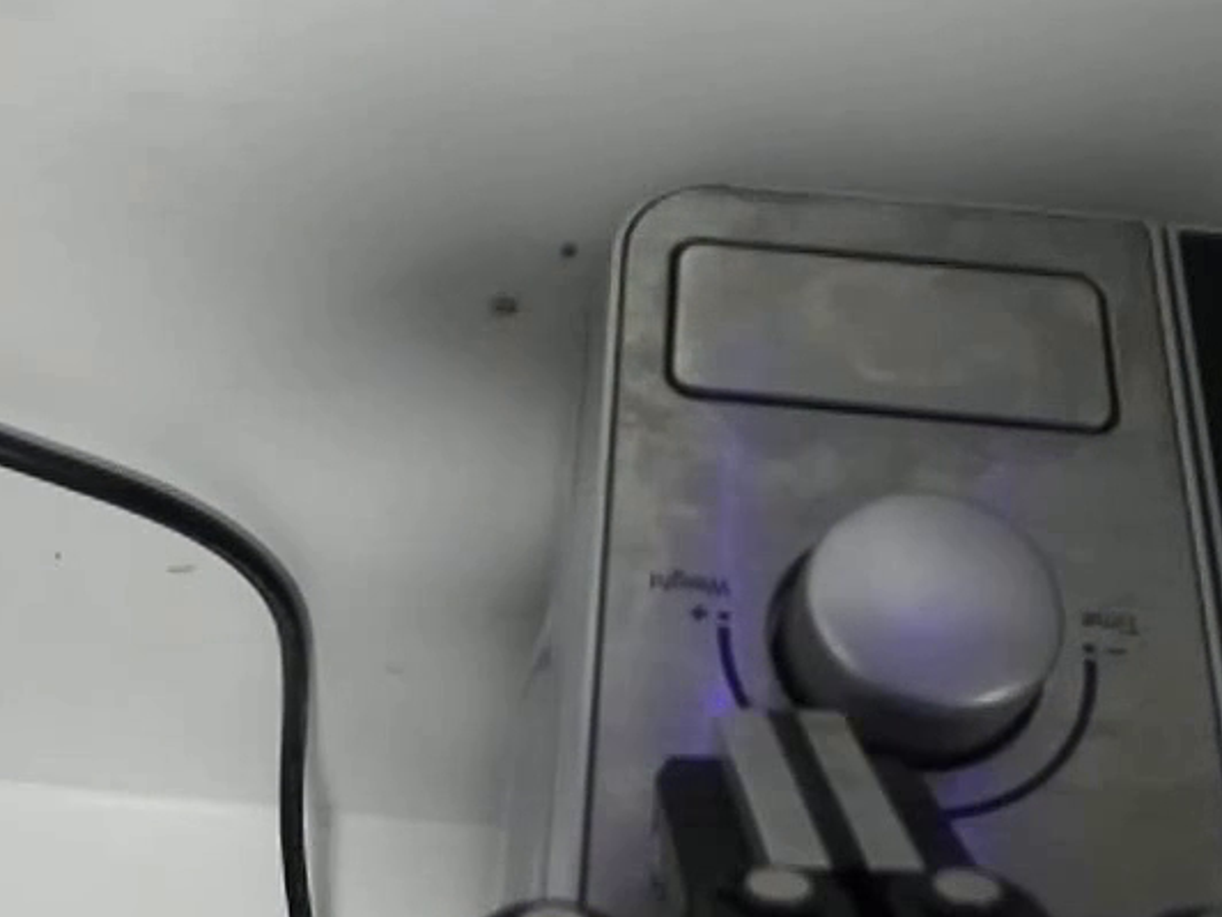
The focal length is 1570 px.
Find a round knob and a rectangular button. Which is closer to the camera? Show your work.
Round knob: at (919, 633), depth ~ 18.0 cm
Rectangular button: at (919, 341), depth ~ 21.2 cm
Compare the depths: 18.0 < 21.2
Answer: round knob
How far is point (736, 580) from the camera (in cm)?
19.4
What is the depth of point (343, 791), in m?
0.484
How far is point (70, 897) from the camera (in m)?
0.490
